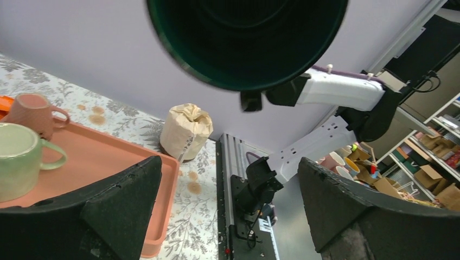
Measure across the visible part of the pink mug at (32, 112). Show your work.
True size ~ 10.9 cm
Edges: (12, 104), (65, 126)
Size in pixels = sqrt((65 - 12)**2 + (126 - 104)**2) = 57 px
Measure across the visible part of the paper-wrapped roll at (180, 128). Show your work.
True size ~ 12.0 cm
Edges: (165, 119), (205, 143)
Size in pixels = sqrt((205 - 165)**2 + (143 - 119)**2) = 47 px
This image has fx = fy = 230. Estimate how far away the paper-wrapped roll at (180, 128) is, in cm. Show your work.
Depth = focal length * true size / size in pixels = 230 * 12.0 / 47 = 58.7 cm
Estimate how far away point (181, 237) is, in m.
0.471
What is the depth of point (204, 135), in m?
0.597
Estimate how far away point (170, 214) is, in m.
0.454
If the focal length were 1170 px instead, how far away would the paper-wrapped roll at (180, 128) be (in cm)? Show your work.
Depth = focal length * true size / size in pixels = 1170 * 12.0 / 47 = 298.7 cm
